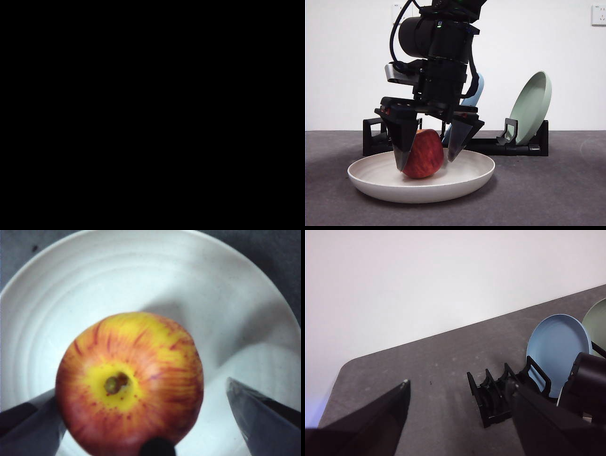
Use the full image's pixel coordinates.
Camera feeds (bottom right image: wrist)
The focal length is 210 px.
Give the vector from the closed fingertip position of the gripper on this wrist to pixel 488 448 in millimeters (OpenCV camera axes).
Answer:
(64, 204, 339)

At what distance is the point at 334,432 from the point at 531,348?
0.578 m

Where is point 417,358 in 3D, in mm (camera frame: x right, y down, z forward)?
(-157, 57, 794)

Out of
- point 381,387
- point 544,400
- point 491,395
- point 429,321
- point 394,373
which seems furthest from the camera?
point 429,321

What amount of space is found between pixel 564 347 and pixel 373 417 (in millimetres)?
518

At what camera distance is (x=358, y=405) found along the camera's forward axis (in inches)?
25.96

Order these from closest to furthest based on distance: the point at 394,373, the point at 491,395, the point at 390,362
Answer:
the point at 491,395 → the point at 394,373 → the point at 390,362

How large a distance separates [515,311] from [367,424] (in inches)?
35.92

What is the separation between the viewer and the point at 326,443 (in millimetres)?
61

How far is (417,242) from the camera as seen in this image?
730 mm

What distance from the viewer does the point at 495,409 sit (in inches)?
20.39

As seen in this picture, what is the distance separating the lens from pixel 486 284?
0.854 m

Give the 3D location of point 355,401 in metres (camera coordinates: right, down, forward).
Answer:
(-0.328, 0.183, 0.677)

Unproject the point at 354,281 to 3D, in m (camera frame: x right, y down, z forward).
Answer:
(-0.366, -0.217, 0.748)

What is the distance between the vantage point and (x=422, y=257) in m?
0.755

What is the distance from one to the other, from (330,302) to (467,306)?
0.506m

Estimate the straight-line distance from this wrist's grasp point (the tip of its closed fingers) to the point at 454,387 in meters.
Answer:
0.516

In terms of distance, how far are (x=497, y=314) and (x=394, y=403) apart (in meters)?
0.866

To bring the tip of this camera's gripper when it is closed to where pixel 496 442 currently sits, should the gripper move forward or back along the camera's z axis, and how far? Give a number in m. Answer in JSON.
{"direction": "forward", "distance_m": 0.346}

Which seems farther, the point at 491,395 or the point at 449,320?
the point at 449,320

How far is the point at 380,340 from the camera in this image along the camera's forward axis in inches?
34.65

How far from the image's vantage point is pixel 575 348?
0.485 meters

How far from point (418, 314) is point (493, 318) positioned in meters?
0.317

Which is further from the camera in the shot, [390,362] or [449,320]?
[449,320]

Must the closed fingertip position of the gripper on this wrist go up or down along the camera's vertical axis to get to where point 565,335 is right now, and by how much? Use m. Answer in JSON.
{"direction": "up", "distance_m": 0.045}

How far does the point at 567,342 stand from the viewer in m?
0.511

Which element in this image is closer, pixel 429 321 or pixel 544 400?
pixel 544 400
